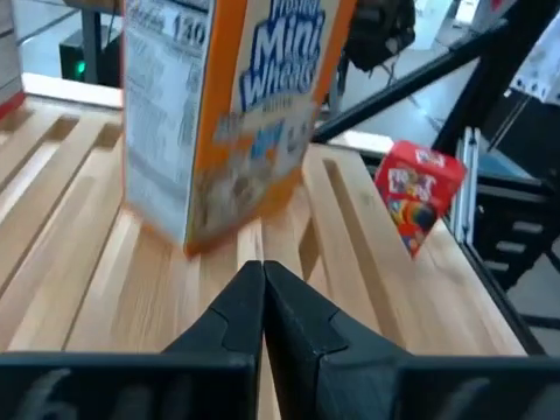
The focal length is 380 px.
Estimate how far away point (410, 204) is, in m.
0.391
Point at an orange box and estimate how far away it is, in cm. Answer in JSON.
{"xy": [230, 62], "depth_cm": 11.9}
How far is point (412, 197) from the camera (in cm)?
38.7
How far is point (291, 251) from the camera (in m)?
0.172
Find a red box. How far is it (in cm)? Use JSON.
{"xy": [419, 176], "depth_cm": 37.4}
